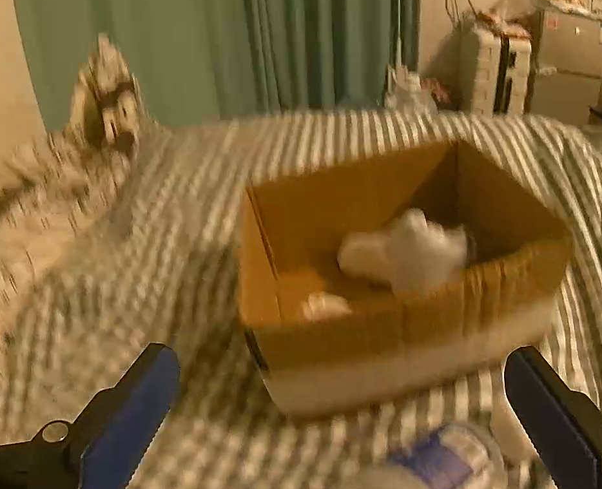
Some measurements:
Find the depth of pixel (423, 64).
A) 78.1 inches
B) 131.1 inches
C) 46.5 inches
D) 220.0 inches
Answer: A
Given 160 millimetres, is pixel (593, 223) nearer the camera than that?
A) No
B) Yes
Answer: A
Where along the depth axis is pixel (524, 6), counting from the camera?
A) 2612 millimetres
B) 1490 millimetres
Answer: B
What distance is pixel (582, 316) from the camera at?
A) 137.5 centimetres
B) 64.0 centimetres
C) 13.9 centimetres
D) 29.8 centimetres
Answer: D
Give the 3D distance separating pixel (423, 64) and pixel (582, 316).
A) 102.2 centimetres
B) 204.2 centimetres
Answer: B
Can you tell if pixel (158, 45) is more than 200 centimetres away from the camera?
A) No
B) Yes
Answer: A
